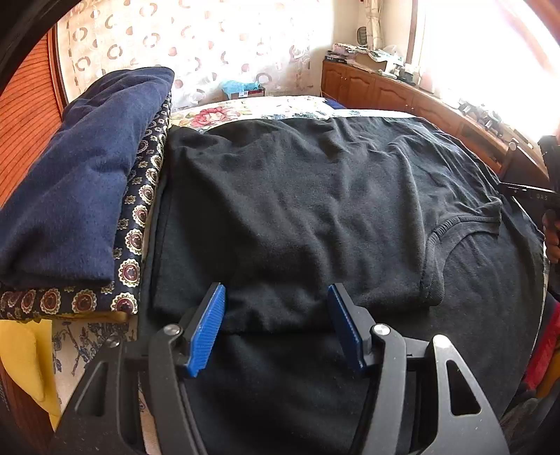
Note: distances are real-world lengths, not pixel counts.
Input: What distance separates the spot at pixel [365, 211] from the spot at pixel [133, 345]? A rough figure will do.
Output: 17 cm
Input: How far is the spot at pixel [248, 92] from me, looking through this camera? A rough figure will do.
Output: 147 cm
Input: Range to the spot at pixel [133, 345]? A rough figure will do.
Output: 6 cm
